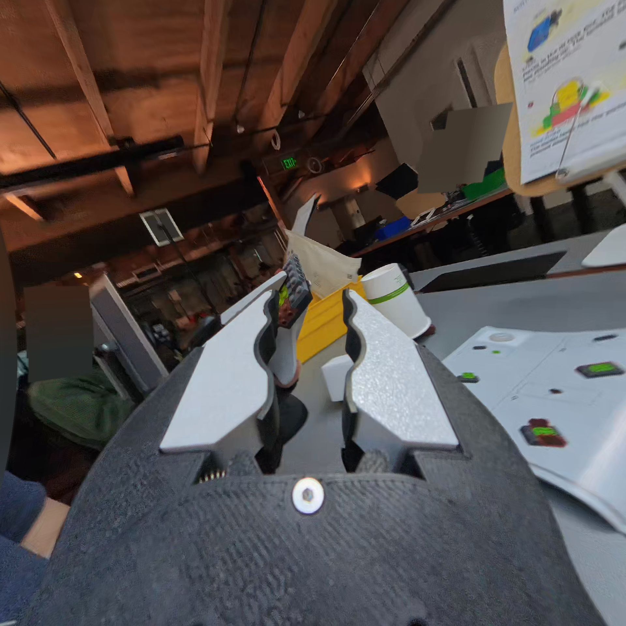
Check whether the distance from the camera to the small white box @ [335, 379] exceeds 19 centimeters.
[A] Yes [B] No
[A] Yes

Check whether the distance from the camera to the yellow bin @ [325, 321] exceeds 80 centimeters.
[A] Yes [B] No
[B] No

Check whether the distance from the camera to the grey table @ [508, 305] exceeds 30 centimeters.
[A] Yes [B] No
[A] Yes

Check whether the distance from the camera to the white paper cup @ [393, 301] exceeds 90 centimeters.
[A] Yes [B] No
[B] No

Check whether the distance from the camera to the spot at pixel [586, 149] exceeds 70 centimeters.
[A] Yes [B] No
[B] No

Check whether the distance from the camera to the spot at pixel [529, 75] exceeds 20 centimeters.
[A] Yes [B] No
[A] Yes

